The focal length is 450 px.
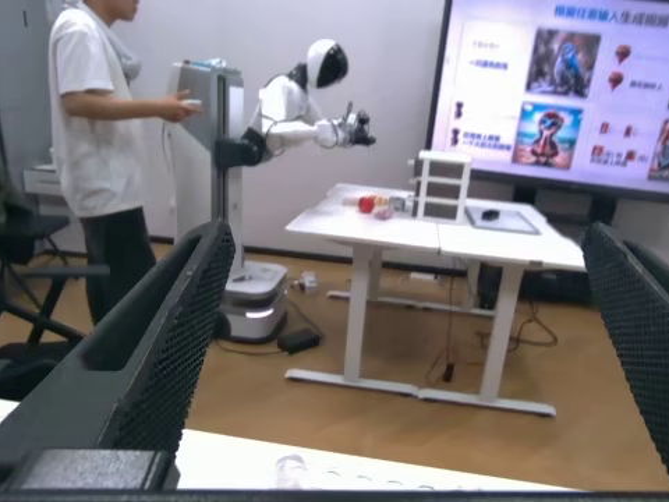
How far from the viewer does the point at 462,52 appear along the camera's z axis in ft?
8.682

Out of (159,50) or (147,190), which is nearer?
(147,190)

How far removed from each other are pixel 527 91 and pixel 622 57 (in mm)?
545

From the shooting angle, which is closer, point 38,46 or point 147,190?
point 147,190

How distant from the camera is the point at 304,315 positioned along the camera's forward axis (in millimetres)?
2651

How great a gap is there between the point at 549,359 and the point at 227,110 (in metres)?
2.040

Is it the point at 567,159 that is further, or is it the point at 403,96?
the point at 403,96

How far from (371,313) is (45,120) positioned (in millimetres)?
2624

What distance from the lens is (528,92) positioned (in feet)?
8.610

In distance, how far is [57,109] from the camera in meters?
1.560

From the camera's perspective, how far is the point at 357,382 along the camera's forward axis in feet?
6.518

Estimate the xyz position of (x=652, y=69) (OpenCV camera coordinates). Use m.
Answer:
(1.830, -1.047, 2.435)

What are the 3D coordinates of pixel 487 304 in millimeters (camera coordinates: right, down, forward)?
(1001, 351, 2879)

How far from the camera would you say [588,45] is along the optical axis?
2.479m

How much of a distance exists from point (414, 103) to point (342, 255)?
1.265 meters

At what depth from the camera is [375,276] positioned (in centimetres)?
280.6

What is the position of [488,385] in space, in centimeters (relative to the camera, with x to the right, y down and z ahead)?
(65.1, 56.8, 184.9)

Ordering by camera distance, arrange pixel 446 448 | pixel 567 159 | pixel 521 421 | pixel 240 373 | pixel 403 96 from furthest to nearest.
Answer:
pixel 403 96 > pixel 567 159 > pixel 240 373 > pixel 521 421 > pixel 446 448

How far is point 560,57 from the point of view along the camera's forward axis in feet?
8.302

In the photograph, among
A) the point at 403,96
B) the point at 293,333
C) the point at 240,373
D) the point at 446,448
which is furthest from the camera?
the point at 403,96

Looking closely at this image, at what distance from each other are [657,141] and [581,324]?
1.190m

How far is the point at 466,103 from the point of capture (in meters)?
2.724

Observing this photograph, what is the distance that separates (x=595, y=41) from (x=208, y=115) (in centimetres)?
217.7
